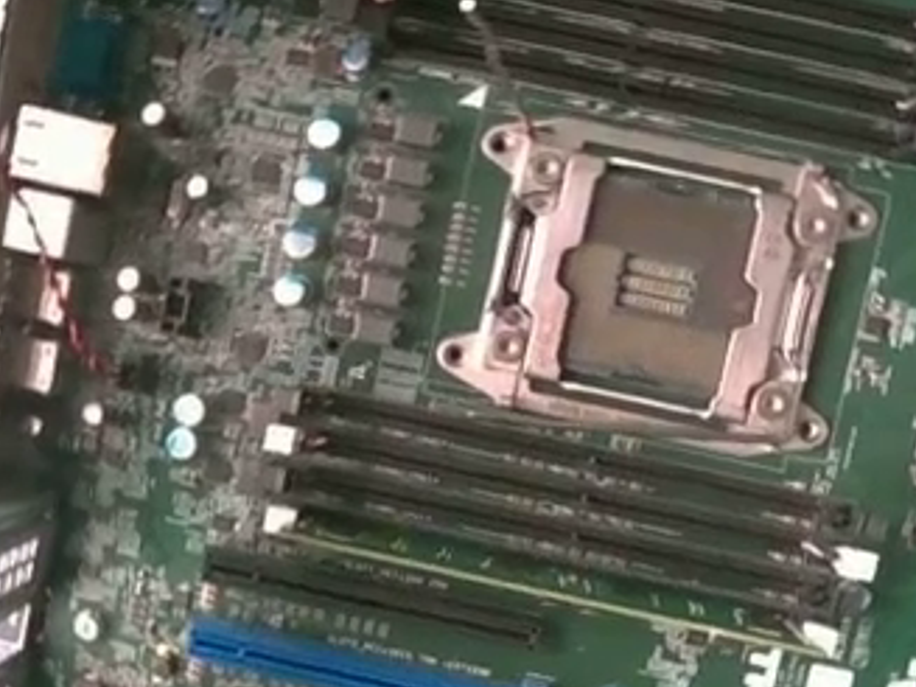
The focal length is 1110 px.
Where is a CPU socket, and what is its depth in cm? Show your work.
Position in the image: (662, 270)
Endpoints: (500, 254), (818, 318)
Size in the image = √((818 - 500)² + (318 - 254)²) = 324 px
Physical size ≈ 8.3 cm
Depth = focal length · physical size / size in the image = 1110 · 8.3 / 324 = 28.4 cm
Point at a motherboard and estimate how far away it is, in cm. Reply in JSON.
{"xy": [586, 318], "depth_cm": 28.8}
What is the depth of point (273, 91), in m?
0.291
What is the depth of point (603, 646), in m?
0.296
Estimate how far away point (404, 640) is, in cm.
29.8
